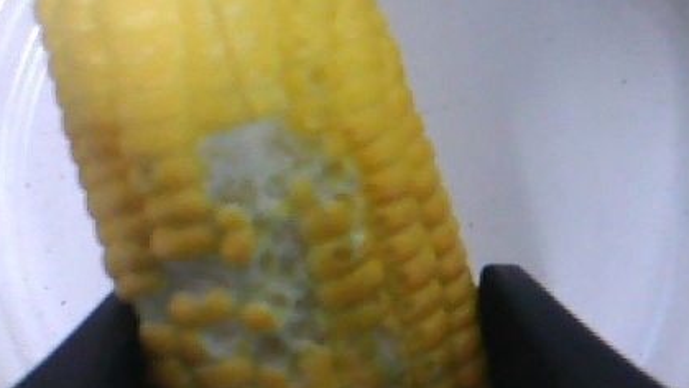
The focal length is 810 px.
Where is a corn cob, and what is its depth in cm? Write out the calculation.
Position in the image: (277, 229)
Opposite edges: (90, 205), (413, 109)
Apparent span = √((413 - 90)² + (205 - 109)²) = 337 px
True span ≈ 4.1 cm
Depth = focal length × true span / apparent span = 810 × 4.1 / 337 = 9.9 cm
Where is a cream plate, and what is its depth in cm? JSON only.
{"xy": [630, 50], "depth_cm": 15.1}
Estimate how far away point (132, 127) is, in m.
0.09
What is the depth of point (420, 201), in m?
0.10
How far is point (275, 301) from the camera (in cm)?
9.4
